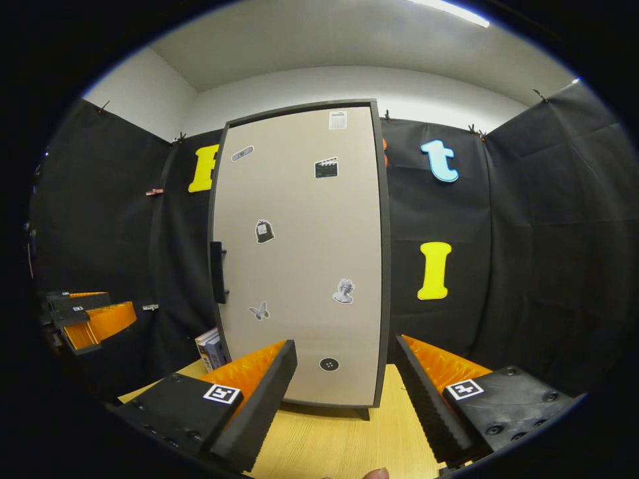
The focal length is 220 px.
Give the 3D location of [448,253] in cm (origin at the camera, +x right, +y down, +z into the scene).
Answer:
(58.5, 7.2, 84.7)

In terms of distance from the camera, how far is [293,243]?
384mm

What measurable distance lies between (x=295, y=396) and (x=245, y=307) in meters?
0.28

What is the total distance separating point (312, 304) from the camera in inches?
14.71

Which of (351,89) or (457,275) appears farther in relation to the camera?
(351,89)

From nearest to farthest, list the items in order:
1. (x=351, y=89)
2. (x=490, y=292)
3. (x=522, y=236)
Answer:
1. (x=522, y=236)
2. (x=490, y=292)
3. (x=351, y=89)

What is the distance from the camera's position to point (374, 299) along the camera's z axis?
1.148 ft

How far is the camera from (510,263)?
2.117ft

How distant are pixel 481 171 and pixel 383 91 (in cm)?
78.4

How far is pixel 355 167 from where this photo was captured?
364mm

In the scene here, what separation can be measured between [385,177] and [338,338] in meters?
0.34

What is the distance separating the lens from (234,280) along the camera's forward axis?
1.341 feet

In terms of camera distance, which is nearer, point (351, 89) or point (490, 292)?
point (490, 292)

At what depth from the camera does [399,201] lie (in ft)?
2.94

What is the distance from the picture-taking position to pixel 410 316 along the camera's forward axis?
879mm

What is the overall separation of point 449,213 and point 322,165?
0.76 m

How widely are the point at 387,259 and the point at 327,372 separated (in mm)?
291

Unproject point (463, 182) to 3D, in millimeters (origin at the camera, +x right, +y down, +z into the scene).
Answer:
(685, -320, 834)

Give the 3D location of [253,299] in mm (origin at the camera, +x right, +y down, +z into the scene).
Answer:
(-132, 134, 399)

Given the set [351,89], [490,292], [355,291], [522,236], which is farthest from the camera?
[351,89]

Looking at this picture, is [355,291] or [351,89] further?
[351,89]

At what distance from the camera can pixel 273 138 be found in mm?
405

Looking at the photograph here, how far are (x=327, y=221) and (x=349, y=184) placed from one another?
0.09 meters
